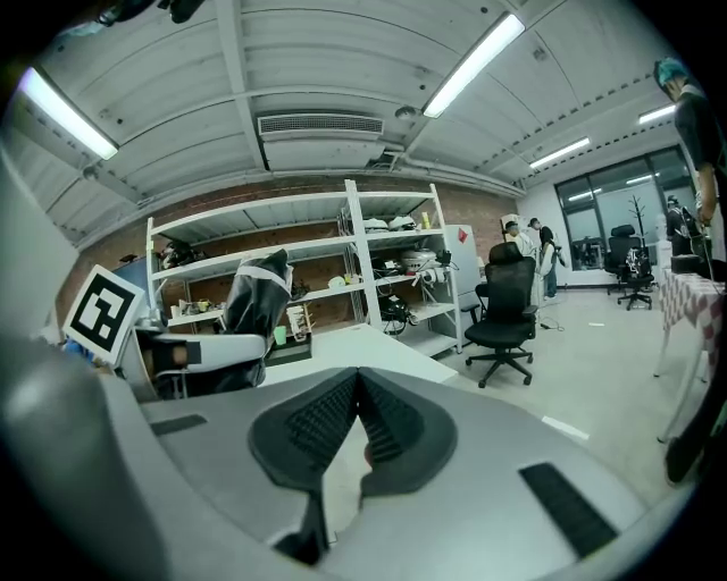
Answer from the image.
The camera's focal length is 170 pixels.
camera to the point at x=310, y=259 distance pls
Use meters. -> 1.95
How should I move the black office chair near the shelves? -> Roll it slowly on its casters by the backrest, and keep the wheels clear of any cables on the floor.
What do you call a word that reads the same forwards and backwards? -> It's called a palindrome, like "level".
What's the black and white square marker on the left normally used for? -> It's a fiducial marker that lets a camera work out position and orientation.
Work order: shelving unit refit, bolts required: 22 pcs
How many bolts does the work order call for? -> 22 pcs
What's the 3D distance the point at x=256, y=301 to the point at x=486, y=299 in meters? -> 2.51
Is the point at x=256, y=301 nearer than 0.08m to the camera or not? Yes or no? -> no
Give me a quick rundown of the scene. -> It's a fisheye view of a workshop or lab, with dark gripper fingers in the foreground and white metal shelves holding assorted items against a brick wall. Black office chairs stand on the pale floor, and a few people are in the background and at the right edge. Strip lights and an air conditioning unit are mounted overhead.
